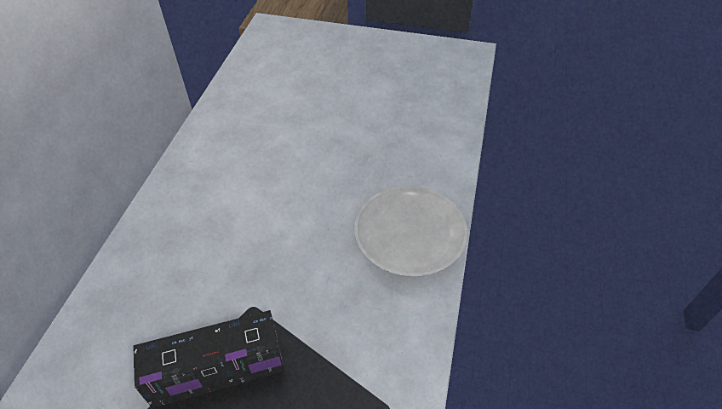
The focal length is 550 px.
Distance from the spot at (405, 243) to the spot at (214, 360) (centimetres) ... 33.5
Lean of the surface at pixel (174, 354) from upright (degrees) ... 90
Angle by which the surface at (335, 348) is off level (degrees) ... 0
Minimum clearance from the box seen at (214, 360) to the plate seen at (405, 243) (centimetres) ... 16.8
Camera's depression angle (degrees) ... 50
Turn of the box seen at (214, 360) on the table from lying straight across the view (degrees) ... 16
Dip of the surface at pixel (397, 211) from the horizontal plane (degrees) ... 0
